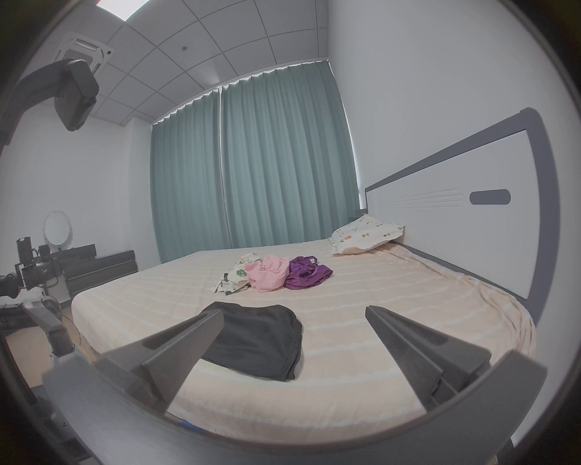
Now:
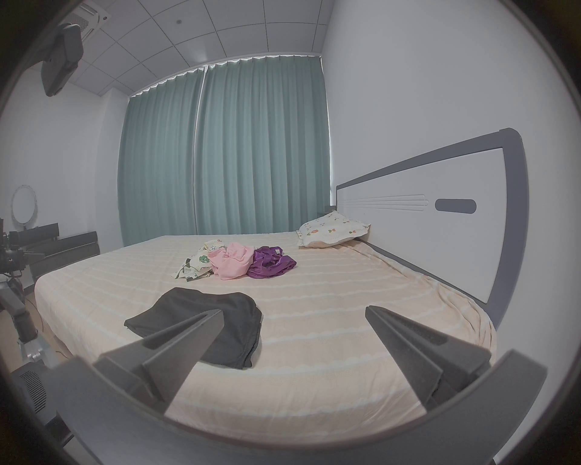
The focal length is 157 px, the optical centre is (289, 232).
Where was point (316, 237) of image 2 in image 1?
[349, 243]
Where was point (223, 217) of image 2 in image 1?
[255, 230]
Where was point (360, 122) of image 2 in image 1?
[380, 121]
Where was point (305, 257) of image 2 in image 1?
[341, 265]
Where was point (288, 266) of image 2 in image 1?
[325, 275]
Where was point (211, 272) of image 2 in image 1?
[249, 285]
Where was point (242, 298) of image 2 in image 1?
[282, 311]
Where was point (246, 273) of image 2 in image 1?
[283, 285]
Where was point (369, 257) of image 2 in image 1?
[406, 260]
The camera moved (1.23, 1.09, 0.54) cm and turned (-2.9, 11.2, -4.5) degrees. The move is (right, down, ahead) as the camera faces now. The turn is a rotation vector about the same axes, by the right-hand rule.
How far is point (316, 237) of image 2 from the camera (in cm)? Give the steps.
Match in image 1: (349, 243)
Lens distortion: small
Without the rotation = (349, 243) rotated by (2.9, -11.2, 4.5) degrees = (315, 238)
Shift in x = 315 - 316 = -1 px, too small to triangulate
Depth by eye ≈ 94.8 cm
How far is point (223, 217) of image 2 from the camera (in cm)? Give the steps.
Match in image 1: (255, 230)
Lens distortion: small
Without the rotation = (255, 230) rotated by (2.9, -11.2, 4.5) degrees = (222, 218)
Shift in x = 222 - 223 = -1 px, too small to triangulate
Depth by eye ≈ 188.4 cm
